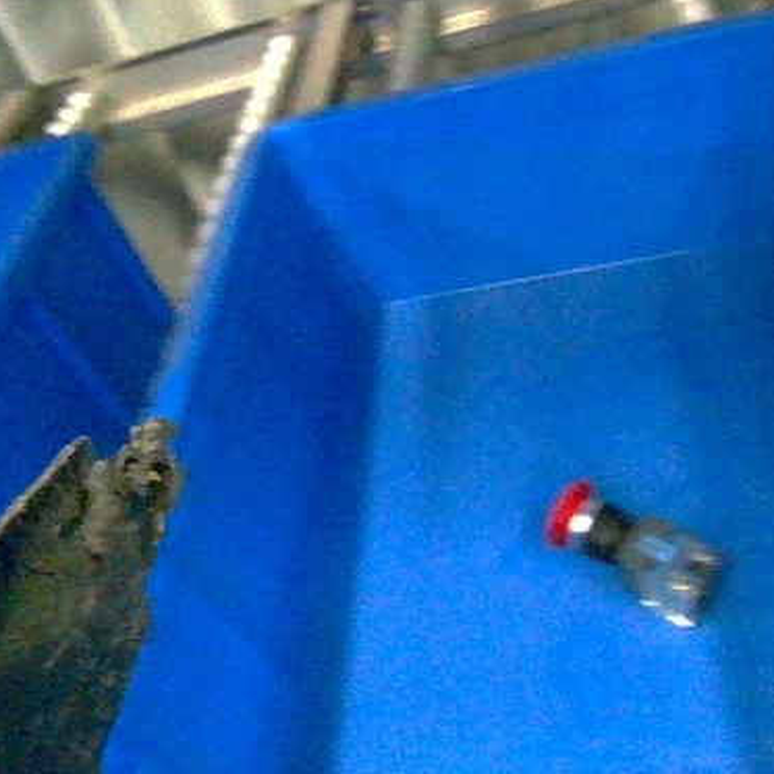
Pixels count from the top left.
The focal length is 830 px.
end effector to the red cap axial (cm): 25
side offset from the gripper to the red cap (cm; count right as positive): 7
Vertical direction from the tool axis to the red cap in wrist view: down
